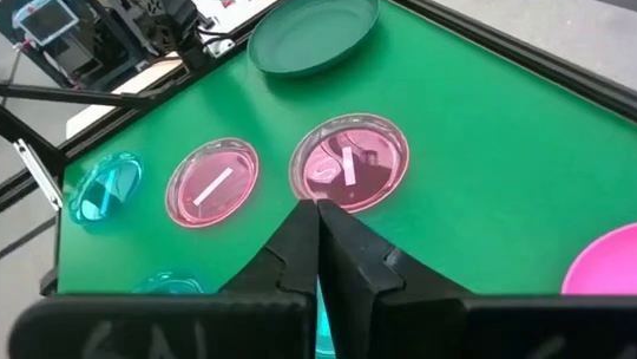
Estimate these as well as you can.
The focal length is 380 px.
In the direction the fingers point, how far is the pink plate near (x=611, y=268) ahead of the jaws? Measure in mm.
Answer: About 160 millimeters
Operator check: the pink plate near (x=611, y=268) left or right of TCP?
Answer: Right
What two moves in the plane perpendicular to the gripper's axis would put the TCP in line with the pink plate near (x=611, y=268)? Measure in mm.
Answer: Right: 264 millimeters, then down: 145 millimeters
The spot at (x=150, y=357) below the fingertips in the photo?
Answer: Yes
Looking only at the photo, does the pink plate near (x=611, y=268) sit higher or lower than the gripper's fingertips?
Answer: Lower
